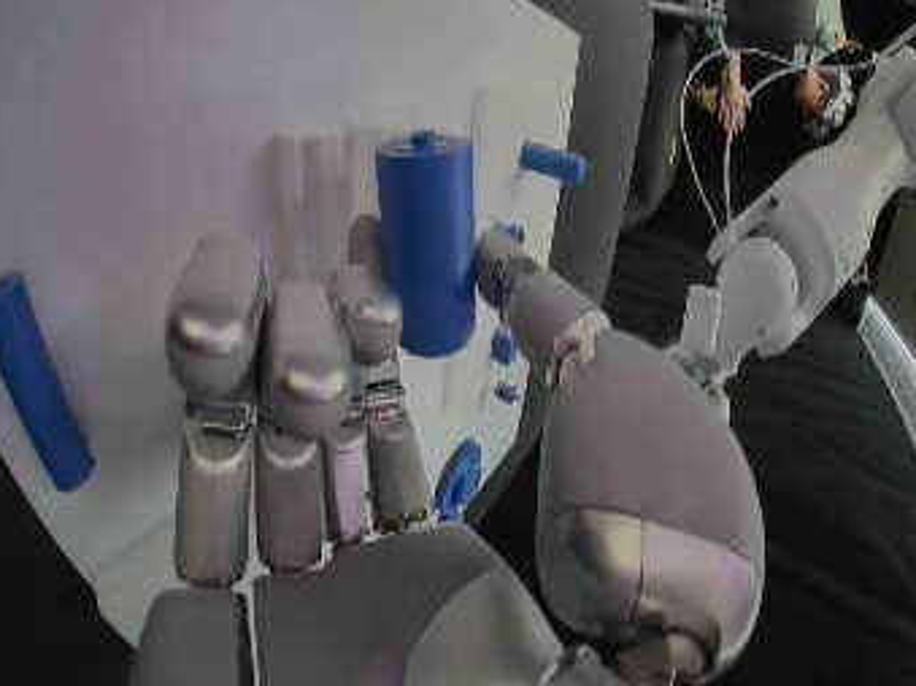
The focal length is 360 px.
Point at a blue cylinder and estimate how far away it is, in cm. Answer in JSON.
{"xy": [425, 182], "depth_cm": 10.8}
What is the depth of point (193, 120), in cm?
8.9
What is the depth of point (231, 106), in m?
0.098
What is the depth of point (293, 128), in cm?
11.7
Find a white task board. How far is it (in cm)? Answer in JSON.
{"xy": [231, 55], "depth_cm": 9.2}
